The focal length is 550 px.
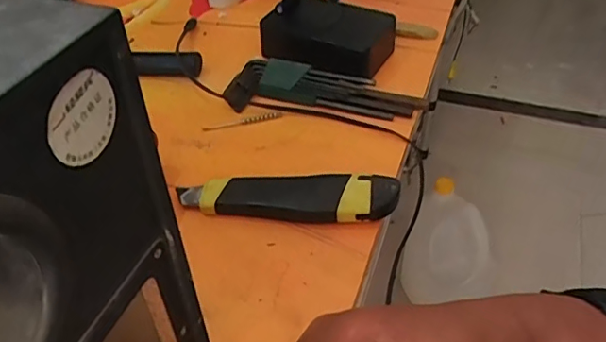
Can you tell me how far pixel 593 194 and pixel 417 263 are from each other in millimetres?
441

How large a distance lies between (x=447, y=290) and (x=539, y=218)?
346 millimetres

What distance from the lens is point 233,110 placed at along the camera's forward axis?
1.616ft

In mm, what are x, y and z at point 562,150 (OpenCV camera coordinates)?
(521, -41, 1099)

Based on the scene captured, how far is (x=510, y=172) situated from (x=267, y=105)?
2.484ft

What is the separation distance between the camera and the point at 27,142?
0.453 ft

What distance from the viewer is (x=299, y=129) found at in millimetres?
469

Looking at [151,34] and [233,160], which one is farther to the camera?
[151,34]

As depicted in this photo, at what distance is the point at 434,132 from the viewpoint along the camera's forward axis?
118.1cm

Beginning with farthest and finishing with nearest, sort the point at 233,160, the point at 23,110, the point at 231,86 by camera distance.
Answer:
the point at 231,86, the point at 233,160, the point at 23,110

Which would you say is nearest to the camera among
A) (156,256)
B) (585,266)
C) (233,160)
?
(156,256)

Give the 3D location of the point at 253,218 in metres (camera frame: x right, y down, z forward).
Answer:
(-0.036, 0.035, 0.397)

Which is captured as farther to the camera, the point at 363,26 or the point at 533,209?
the point at 533,209

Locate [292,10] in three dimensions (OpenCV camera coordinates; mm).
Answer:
(-11, -158, 539)

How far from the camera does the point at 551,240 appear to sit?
106.6 cm

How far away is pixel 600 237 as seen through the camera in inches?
41.08

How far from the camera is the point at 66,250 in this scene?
0.507 ft

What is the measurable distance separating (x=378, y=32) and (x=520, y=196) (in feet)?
2.20

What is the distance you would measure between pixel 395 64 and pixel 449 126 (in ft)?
2.13

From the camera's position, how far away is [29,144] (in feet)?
0.46

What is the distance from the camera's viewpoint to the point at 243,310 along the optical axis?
1.115 ft

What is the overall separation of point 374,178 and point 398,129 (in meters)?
0.08

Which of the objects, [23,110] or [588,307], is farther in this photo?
[588,307]
